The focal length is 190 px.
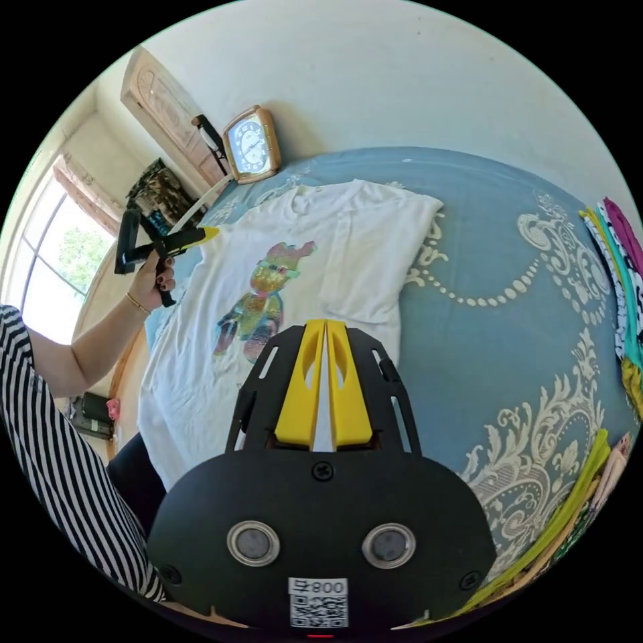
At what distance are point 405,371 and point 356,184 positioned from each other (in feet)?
1.380

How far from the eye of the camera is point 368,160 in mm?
426

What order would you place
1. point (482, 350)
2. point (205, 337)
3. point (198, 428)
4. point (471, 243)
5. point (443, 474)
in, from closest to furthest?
point (443, 474)
point (482, 350)
point (471, 243)
point (198, 428)
point (205, 337)

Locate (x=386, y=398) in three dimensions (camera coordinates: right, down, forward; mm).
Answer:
(27, 29, 71)

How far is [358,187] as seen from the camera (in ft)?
1.174

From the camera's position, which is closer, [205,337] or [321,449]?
[321,449]

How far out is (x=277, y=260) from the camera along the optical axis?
0.360m

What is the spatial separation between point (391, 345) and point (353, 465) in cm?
17.5

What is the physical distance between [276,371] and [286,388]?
10mm

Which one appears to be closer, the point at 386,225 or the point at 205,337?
the point at 386,225

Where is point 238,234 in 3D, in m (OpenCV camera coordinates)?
(-0.249, -0.285, 0.501)

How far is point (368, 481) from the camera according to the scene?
0.042 metres

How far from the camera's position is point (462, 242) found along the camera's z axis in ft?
0.728

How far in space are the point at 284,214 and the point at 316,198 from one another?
93mm

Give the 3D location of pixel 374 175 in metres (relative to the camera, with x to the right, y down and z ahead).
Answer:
(0.135, -0.389, 0.377)

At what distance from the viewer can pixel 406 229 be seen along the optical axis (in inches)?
10.35

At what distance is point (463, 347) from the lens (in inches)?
6.83

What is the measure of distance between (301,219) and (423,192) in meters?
0.274

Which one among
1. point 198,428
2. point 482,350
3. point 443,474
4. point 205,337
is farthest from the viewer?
point 205,337

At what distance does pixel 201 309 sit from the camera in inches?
15.92

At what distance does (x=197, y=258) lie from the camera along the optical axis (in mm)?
589

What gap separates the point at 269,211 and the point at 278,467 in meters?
0.593
